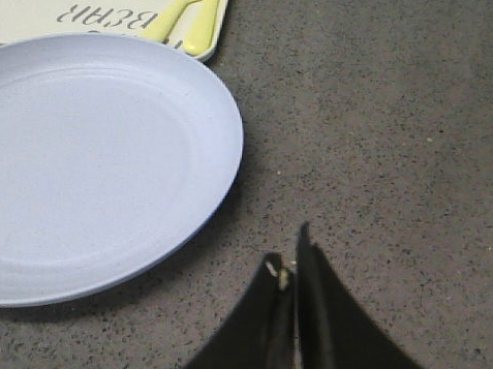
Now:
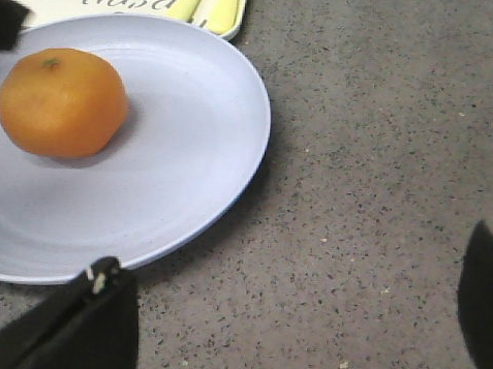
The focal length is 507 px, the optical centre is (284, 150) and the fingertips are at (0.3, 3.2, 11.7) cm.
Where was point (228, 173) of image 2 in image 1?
[199, 195]
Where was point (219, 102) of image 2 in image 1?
[193, 123]
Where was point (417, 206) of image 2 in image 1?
[385, 229]
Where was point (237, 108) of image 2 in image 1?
[210, 129]
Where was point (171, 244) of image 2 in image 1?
[139, 267]
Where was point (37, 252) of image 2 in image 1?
[1, 274]
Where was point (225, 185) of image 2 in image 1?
[196, 208]
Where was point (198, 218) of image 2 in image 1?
[168, 241]
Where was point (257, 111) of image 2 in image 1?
[231, 133]
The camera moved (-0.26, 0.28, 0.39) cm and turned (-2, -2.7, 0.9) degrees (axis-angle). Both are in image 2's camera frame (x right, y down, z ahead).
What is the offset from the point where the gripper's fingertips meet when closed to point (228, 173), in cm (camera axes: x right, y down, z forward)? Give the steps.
Match in image 1: (199, 195)
Lens distortion: small
Without the rotation = (199, 195) rotated by (2, 2.7, -0.9) degrees = (224, 178)
Shift in y = 178 - 173 = 5 px, too small to triangulate
Estimated depth ~ 32.4 cm
Right of the camera = (x - centre x) * depth / focal length = (228 - 284) * 32.4 / 507 = -3.6 cm
Down from the camera = (y - centre y) * depth / focal length = (173 - 150) * 32.4 / 507 = 1.5 cm
Offset = (right, down, depth) - fingertips = (-3.6, 1.5, 32.4) - (0.3, 3.2, 11.7) = (-3.9, -1.7, 20.7) cm
Between the fingers? no
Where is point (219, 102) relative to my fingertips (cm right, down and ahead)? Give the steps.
Match in image 1: (193, 123)
Lens distortion: small
Without the rotation = (193, 123) rotated by (2, 2.7, -0.9) degrees = (217, 107)
Shift in y = 107 - 102 = 5 px, too small to triangulate
Estimated depth ~ 37.2 cm
Right of the camera = (x - centre x) * depth / focal length = (219 - 284) * 37.2 / 507 = -4.8 cm
Down from the camera = (y - centre y) * depth / focal length = (102 - 150) * 37.2 / 507 = -3.5 cm
Offset = (right, down, depth) - fingertips = (-4.8, -3.5, 37.2) - (0.3, 3.2, 11.7) = (-5.1, -6.7, 25.5) cm
Between the fingers? no
